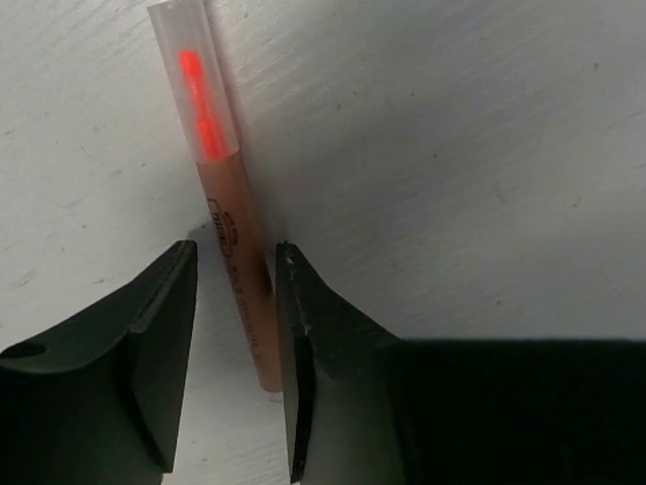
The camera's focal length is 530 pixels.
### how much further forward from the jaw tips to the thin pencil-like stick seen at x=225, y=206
0.5 centimetres.

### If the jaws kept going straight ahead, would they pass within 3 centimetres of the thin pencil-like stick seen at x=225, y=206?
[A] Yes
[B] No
A

